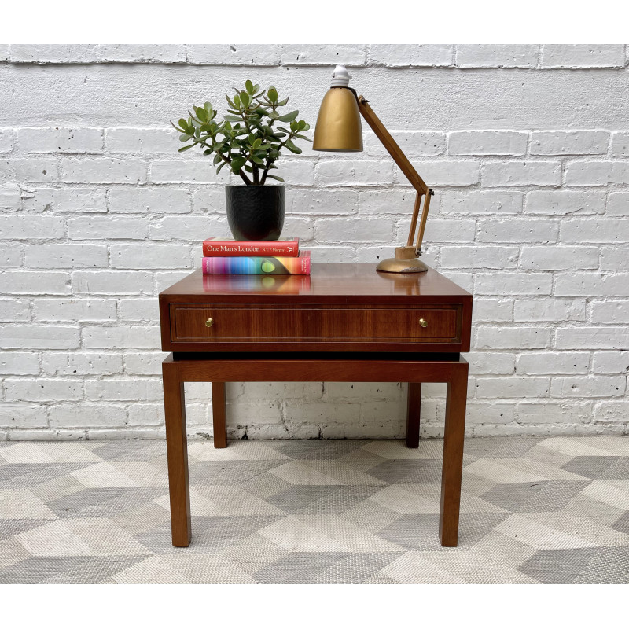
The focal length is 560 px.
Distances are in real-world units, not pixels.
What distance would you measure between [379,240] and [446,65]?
553 mm

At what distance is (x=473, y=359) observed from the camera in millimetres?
1848

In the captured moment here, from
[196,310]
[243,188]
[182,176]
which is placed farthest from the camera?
[182,176]

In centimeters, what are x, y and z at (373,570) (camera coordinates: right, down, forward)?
(13, 54, 119)

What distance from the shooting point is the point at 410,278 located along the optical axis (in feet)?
4.58

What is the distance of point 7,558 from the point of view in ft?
4.02

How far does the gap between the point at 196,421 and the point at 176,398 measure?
689 millimetres

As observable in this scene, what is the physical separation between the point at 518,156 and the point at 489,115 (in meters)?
0.15

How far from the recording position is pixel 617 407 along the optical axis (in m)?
1.89

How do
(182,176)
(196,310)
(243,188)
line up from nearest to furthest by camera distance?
(196,310), (243,188), (182,176)

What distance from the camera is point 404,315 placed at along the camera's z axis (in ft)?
3.90

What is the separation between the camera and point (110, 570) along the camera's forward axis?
119 centimetres

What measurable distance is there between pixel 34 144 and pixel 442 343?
53.6 inches

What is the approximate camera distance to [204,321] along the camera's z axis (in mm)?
1189

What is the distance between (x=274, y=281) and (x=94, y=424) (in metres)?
0.95

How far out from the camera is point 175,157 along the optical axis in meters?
1.72

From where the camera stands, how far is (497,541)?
130cm

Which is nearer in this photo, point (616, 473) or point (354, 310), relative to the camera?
point (354, 310)

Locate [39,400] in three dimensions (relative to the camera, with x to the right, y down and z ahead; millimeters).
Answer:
(-904, 283, 1853)

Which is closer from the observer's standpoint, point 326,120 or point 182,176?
point 326,120

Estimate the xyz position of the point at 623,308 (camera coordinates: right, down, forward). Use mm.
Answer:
(1004, -19, 1827)

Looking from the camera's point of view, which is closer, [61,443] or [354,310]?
[354,310]

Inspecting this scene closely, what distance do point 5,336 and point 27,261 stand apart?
0.26 m
